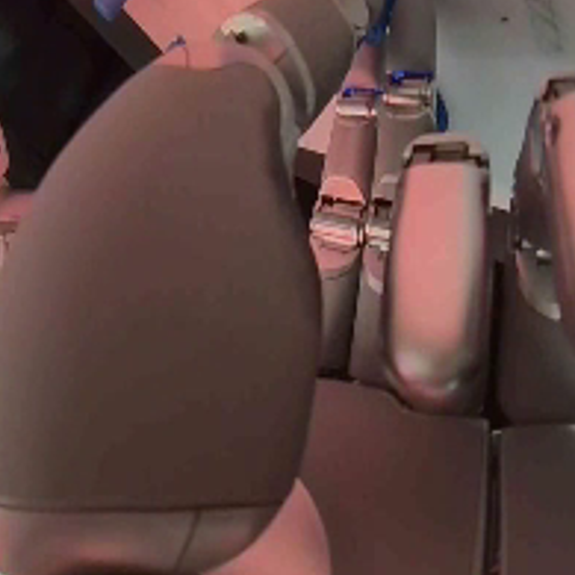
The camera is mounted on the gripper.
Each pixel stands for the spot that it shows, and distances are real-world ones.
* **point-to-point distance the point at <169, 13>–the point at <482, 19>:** 22.5 cm
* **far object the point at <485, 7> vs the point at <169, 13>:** The point at <169, 13>
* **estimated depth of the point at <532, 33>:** 10.4 cm
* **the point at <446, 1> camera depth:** 11.4 cm
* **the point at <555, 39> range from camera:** 9.9 cm
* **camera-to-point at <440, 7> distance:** 11.8 cm
